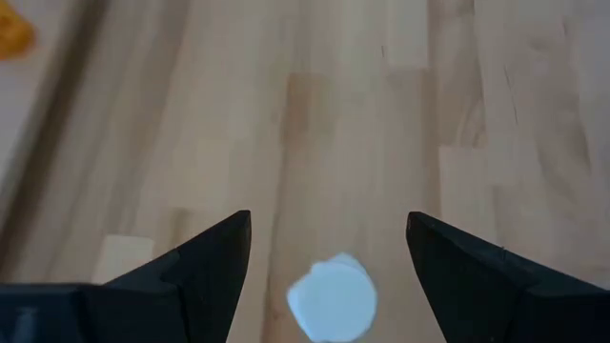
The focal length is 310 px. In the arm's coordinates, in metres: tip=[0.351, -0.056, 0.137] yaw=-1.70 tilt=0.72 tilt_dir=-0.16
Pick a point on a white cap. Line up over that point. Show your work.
White cap: pixel (334, 294)
Where the gripper would land: (316, 266)
Error right in the image: about 0.005 m
Error up in the image: about -0.022 m
Image right, in the arm's axes = (cos(yaw), sin(yaw)) = (cos(-1.70), sin(-1.70)) = (-0.129, -0.992)
Image up, in the arm's axes = (-sin(yaw), cos(yaw)) = (0.992, -0.129)
Move = error right * image right + error up * image up = 0.005 * (-0.129, -0.992) + (-0.022) * (0.992, -0.129) = (-0.022, -0.002) m
Target = tip + move = (0.351, -0.056) + (-0.022, -0.002) = (0.329, -0.058) m
Length of the move = sqrt((-0.022)^2 + (-0.002)^2) = 0.022 m
Lined up to begin with (within 0.02 m)? 0.022 >= 0.02, so no
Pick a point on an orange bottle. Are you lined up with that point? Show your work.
Orange bottle: pixel (15, 28)
Where the gripper would land: (316, 266)
Error right in the image: about -0.231 m
Error up in the image: about 0.170 m
Image right, in the arm's axes = (cos(yaw), sin(yaw)) = (cos(-1.70), sin(-1.70)) = (-0.129, -0.992)
Image up, in the arm's axes = (-sin(yaw), cos(yaw)) = (0.992, -0.129)
Move = error right * image right + error up * image up = -0.231 * (-0.129, -0.992) + 0.170 * (0.992, -0.129) = (0.198, 0.207) m
Target = tip + move = (0.351, -0.056) + (0.198, 0.207) = (0.549, 0.151) m
Length of the move = sqrt(0.198^2 + 0.207^2) = 0.286 m
Lined up (within 0.02 m)? 0.286 >= 0.02, so no
